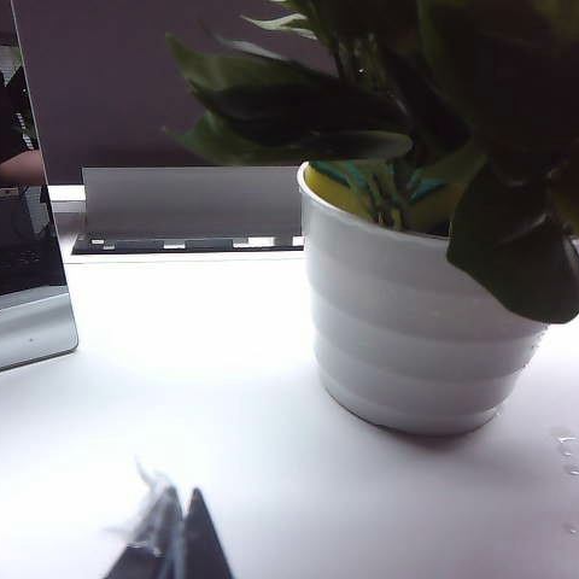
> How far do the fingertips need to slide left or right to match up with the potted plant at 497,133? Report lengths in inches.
I'd say 3.2 in right.
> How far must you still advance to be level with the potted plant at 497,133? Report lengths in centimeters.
Looks like 9.2 cm.
